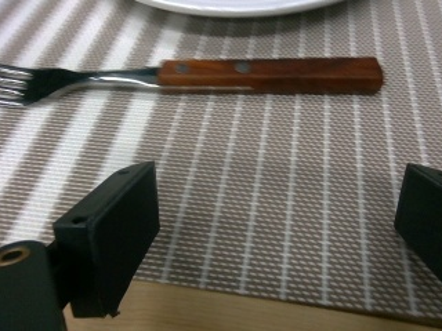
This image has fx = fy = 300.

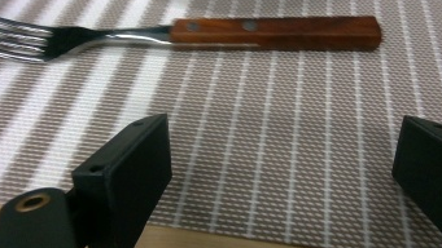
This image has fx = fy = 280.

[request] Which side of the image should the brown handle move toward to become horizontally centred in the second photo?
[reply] Left.
